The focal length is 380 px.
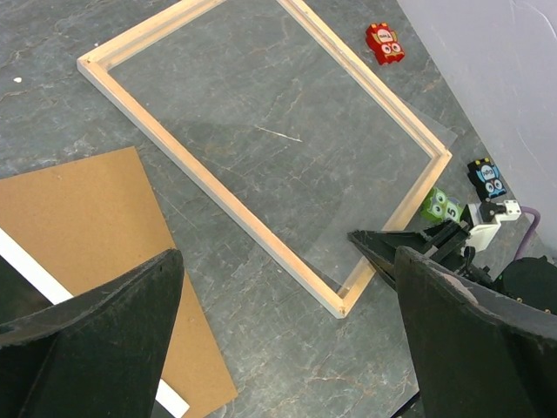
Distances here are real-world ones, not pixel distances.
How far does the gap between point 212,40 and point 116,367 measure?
0.516 meters

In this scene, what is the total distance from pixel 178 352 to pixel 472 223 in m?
0.371

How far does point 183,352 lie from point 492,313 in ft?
1.217

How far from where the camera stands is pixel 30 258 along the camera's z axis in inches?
14.74

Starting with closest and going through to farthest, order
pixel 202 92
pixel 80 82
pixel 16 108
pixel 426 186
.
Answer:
1. pixel 16 108
2. pixel 80 82
3. pixel 202 92
4. pixel 426 186

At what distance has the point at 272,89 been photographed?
539 mm

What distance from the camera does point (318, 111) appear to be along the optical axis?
556 millimetres

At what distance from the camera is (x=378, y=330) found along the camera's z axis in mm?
484

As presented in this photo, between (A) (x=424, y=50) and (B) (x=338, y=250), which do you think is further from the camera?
(A) (x=424, y=50)

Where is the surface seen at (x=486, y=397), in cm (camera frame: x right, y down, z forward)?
(4.4, 4.0, 7.8)

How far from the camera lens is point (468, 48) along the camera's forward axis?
663 millimetres

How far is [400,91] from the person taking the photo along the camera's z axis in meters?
0.631

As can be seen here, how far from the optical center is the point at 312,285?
1.491 ft

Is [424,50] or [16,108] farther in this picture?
[424,50]

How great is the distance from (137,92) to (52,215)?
0.578 ft

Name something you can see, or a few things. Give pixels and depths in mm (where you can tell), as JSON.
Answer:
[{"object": "clear sheet", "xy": [292, 131]}, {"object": "board", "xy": [83, 210], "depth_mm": 402}]

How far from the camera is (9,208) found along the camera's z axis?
38.0cm

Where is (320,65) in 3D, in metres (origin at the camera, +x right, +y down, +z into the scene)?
(0.066, -0.223, 0.583)
